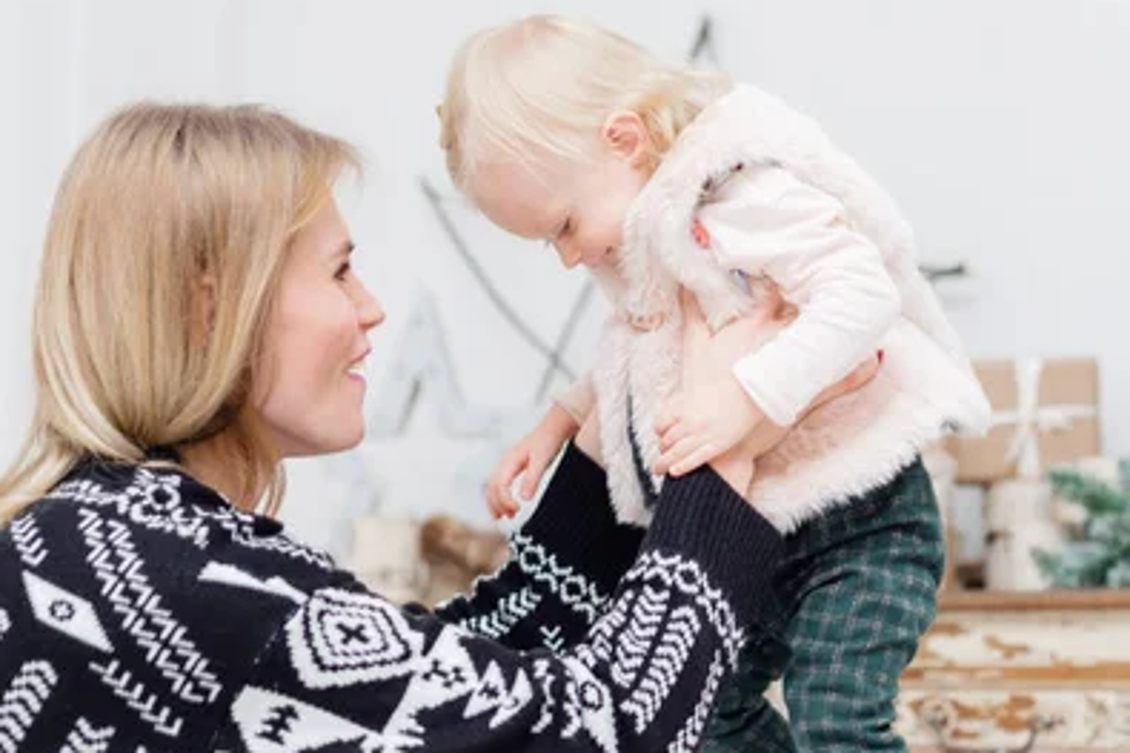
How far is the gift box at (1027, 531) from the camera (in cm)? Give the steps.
Opposite edges: (1021, 477), (1021, 592)
True size: about 17.5 cm
Apparent size = 592 - 477 = 115 px
Focal length: about 2010 px
Distance = focal length * true size / apparent size = 2010 * 17.5 / 115 = 305.9 cm
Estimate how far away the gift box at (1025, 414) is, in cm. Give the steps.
Opposite edges: (946, 445), (1102, 444)
True size: about 24.5 cm
Apparent size = sqrt((1102 - 946)^2 + (445 - 444)^2) = 156 px
Distance = focal length * true size / apparent size = 2010 * 24.5 / 156 = 315.7 cm
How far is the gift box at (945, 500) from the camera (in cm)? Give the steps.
Opposite edges: (937, 445), (956, 591)
True size: about 22.9 cm
Apparent size = sqrt((956 - 937)^2 + (591 - 445)^2) = 147 px
Distance = focal length * true size / apparent size = 2010 * 22.9 / 147 = 313.1 cm
